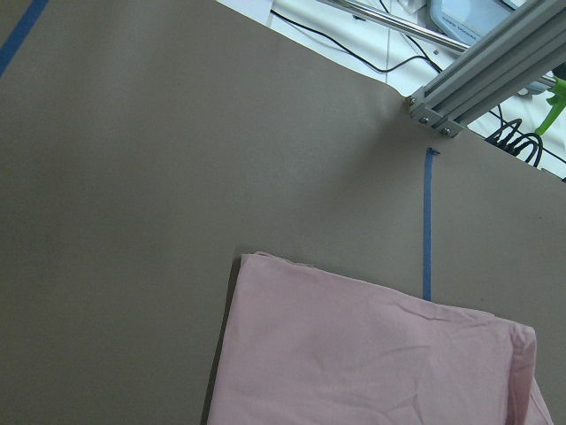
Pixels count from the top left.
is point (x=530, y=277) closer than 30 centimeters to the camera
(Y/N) N
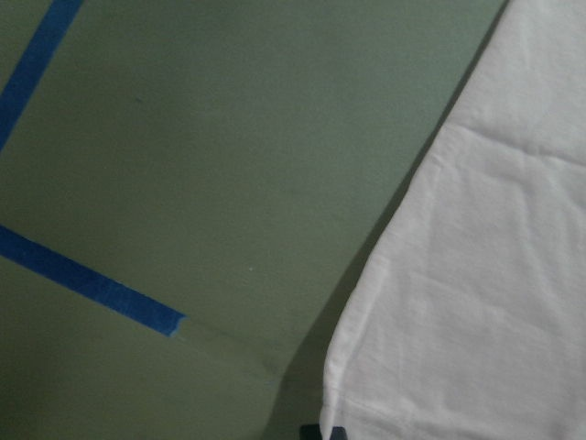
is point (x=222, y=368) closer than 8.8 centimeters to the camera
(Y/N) N
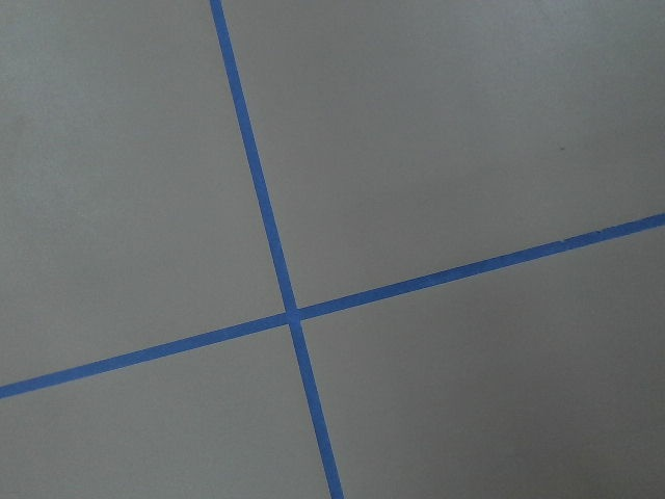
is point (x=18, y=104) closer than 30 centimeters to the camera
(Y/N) N
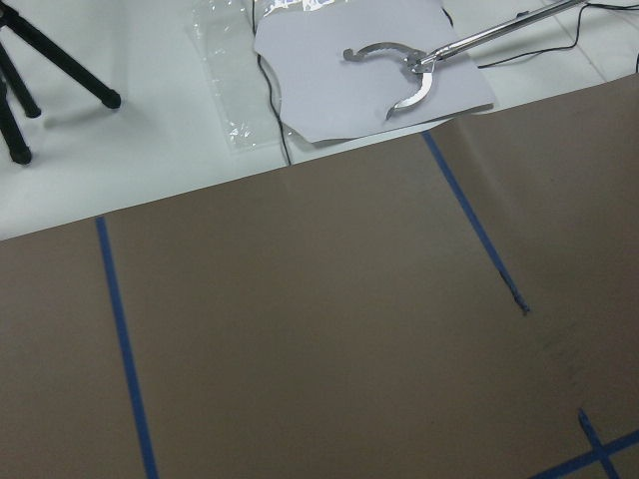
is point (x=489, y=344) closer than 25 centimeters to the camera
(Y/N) N
